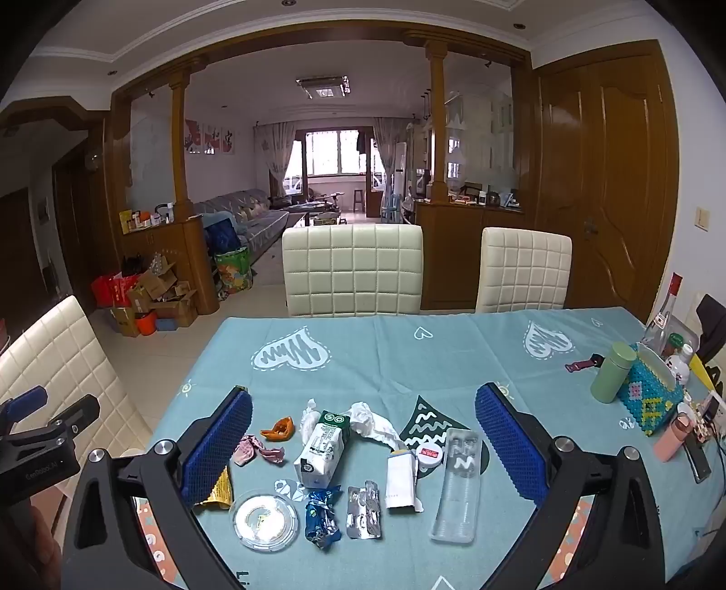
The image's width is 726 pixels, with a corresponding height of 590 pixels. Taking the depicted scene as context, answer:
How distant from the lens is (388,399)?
452 millimetres

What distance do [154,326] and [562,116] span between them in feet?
11.825

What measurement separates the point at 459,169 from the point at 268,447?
2552 mm

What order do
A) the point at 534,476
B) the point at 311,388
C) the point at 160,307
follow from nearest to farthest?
the point at 534,476 → the point at 311,388 → the point at 160,307

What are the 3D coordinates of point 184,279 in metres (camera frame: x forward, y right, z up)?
(2.069, -1.549, 0.253)

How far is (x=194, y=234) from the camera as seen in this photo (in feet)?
6.385

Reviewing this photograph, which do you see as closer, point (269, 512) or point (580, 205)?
point (269, 512)

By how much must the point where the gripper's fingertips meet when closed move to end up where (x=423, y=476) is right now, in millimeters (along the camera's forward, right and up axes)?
(192, 80, -189)

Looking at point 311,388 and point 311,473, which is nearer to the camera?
point 311,473

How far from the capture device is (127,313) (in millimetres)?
1795

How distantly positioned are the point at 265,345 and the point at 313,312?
9.63 inches

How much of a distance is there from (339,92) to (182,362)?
4.050 meters

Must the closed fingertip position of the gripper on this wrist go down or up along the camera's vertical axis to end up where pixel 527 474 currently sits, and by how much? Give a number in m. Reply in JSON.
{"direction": "down", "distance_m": 0.018}

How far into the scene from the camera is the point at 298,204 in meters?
5.210

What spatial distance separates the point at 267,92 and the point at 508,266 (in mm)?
4306

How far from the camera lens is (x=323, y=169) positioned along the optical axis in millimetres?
5053

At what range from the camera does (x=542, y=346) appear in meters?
0.559

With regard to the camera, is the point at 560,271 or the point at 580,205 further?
the point at 580,205

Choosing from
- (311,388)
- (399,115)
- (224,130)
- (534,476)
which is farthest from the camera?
(399,115)

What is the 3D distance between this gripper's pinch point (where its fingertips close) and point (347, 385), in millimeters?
368

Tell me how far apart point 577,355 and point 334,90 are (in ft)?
14.042

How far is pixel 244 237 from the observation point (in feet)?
9.310

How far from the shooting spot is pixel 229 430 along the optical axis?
8.9cm

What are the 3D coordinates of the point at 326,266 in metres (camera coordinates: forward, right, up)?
(0.769, -0.102, 0.117)

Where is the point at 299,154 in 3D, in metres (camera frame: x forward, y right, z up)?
(4.948, -1.283, 3.138)

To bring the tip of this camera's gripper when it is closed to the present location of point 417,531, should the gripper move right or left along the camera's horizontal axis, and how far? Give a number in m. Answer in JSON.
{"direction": "right", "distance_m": 0.064}

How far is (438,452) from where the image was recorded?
1.124ft
